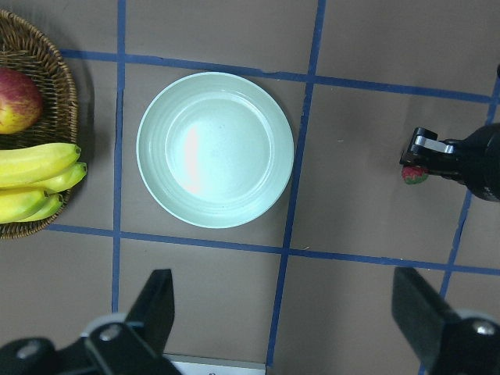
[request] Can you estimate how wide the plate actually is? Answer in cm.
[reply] 19.6 cm
